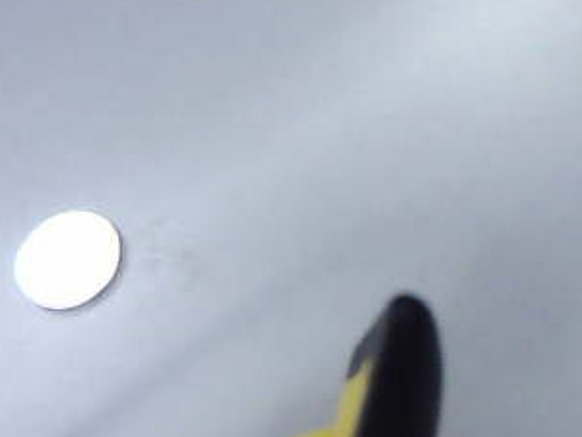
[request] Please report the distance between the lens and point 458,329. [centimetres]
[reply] It's roughly 14.9cm from the lens.
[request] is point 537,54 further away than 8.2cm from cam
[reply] yes
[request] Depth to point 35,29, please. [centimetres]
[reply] Estimated at 19.3cm.
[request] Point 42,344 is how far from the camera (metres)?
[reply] Maybe 0.163m.
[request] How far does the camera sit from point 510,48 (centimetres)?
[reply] Roughly 17.0cm from the viewpoint.
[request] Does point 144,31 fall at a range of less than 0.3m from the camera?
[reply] yes
